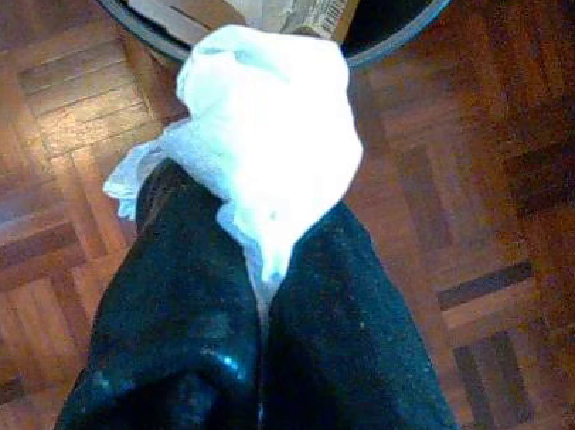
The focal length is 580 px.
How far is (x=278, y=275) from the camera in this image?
0.201ft

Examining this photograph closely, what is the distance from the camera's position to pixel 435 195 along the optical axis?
683 mm

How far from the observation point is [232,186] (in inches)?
2.45

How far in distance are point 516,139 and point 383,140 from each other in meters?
0.155

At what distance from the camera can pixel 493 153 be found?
2.260 ft

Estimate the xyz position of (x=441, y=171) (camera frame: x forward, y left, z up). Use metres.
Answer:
(0.681, -0.173, 0.049)

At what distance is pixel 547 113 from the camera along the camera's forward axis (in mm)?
693

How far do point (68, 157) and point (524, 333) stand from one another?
57.2 centimetres

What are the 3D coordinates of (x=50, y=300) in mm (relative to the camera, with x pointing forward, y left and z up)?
(616, 268, -97)

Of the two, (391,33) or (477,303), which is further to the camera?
(477,303)

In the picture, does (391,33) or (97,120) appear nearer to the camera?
(391,33)

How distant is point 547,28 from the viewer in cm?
68.0

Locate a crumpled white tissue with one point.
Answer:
(264, 129)

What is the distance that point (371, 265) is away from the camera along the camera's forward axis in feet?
0.212

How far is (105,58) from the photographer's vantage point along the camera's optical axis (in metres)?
0.606

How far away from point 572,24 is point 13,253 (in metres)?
0.678

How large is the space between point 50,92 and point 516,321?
601 mm
